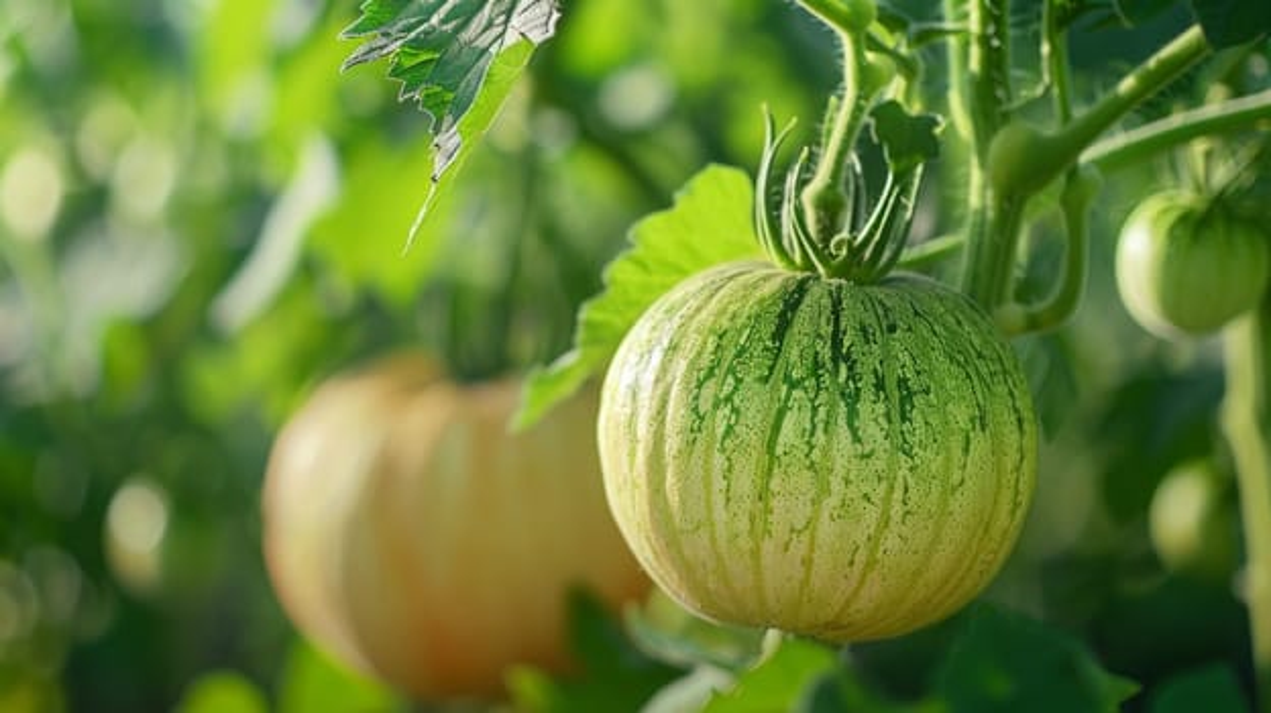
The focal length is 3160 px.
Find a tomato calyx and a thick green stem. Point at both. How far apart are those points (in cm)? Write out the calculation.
Tomato calyx: pixel (823, 233), depth ≈ 61.9 cm
Thick green stem: pixel (1068, 143), depth ≈ 62.2 cm
Offset in the image plane ≈ 5.1 cm
Depth offset = 62.2 − 61.9 = 0.3 cm
Straight-line distance = √(offset in the image plane² + depth offset²) = √(5.1² + 0.3²) = 5.1 cm
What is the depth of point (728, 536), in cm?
59.1
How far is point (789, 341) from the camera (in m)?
0.59
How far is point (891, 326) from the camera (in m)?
0.60
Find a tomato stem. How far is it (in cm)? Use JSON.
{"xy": [840, 141], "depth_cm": 60.8}
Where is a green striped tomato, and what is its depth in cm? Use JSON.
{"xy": [819, 451], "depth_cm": 58.4}
